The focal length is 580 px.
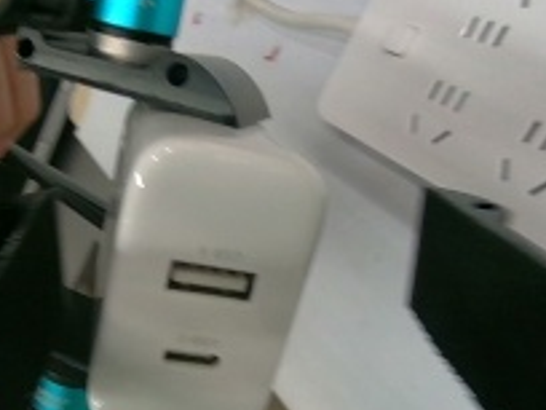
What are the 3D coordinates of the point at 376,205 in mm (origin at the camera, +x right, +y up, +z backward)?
(46, 0, -278)

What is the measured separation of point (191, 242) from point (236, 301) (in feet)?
0.037

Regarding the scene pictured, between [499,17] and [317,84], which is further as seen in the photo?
[317,84]

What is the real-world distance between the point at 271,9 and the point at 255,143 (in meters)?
0.297

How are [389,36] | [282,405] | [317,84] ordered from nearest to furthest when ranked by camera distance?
[389,36], [282,405], [317,84]

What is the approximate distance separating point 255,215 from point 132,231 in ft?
0.055

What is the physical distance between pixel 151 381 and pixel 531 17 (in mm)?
188

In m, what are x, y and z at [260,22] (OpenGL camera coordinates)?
(-0.009, 0.111, -0.363)

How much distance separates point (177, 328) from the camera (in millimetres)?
83

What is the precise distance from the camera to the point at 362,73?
10.26 inches

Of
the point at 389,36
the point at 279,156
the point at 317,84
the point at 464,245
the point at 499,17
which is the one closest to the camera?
the point at 279,156

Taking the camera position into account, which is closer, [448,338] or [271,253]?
[271,253]

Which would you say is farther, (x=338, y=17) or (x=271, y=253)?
(x=338, y=17)

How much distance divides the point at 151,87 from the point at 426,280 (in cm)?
7.9

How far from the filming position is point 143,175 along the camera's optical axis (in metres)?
0.075

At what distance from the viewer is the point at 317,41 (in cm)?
32.6

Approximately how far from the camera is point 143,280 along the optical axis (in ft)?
0.261

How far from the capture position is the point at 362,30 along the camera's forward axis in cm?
26.5

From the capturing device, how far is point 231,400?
0.088 m

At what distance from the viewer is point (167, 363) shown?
0.085m

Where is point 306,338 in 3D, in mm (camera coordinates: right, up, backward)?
(15, -66, -290)

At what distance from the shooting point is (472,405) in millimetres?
228

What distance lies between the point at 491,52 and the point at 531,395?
0.152 metres
